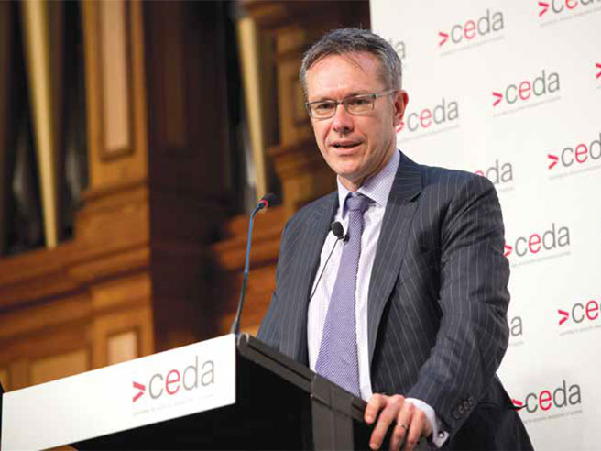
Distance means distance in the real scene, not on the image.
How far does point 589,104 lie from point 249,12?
483 centimetres

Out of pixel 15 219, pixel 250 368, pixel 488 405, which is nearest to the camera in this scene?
pixel 250 368

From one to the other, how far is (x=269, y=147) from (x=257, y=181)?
0.83 feet

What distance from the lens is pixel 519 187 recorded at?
26.1 ft

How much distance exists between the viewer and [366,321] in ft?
17.1

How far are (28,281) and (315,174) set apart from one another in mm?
2558

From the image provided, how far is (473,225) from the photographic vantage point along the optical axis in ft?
17.4

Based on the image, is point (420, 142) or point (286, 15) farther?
point (286, 15)

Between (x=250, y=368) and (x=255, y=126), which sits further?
(x=255, y=126)

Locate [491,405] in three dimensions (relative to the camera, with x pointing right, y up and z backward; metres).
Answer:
(0.43, -0.41, -5.19)

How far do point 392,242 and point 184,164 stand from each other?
7.87 meters

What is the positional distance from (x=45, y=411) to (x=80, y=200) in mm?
9698

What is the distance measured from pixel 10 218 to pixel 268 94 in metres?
2.28

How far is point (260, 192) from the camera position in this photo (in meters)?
13.0

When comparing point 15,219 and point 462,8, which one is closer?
point 462,8

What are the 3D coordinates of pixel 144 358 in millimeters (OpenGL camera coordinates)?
(-289, -246, -4247)

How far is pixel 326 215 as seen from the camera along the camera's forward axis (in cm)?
603

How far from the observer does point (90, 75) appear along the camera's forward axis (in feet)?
43.5

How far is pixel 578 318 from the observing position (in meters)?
7.46

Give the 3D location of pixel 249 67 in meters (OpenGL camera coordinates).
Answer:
(-0.30, 0.92, -13.41)

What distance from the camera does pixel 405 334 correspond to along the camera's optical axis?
5136mm

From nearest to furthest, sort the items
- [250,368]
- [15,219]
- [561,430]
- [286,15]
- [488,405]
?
[250,368] < [488,405] < [561,430] < [286,15] < [15,219]

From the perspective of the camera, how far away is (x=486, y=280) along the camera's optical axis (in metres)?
5.05
